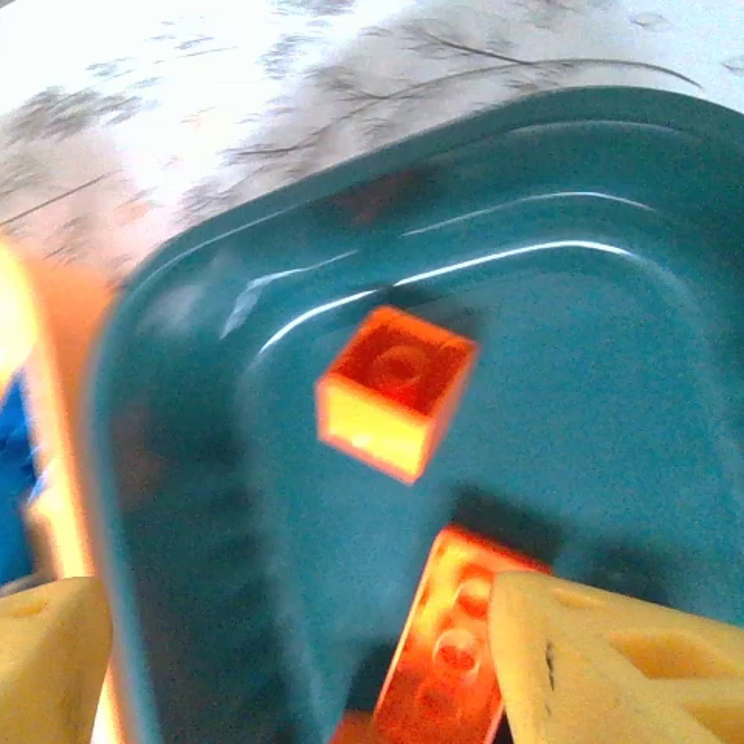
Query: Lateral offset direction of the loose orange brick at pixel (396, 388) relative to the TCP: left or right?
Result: Right.
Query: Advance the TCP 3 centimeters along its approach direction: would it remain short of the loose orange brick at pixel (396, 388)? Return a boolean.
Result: True
